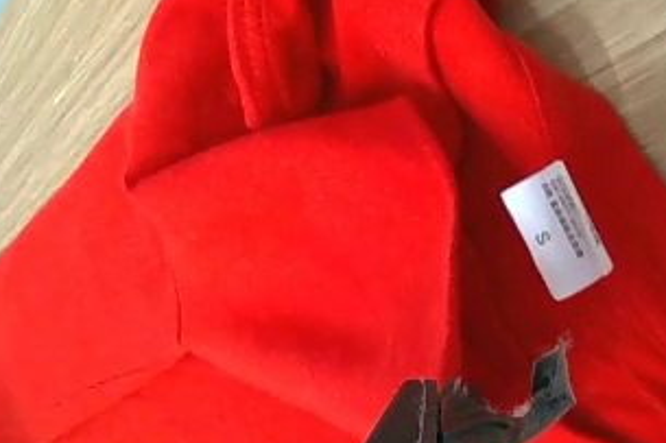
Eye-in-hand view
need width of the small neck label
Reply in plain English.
The small neck label measures 1.5 cm across.

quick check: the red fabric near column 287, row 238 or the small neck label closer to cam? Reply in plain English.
Checking the red fabric near column 287, row 238 against the small neck label, the one with less depth is the small neck label.

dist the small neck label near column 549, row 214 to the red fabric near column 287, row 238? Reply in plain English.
Taking depth into account, the small neck label near column 549, row 214 and the red fabric near column 287, row 238 are 11.8 cm apart.

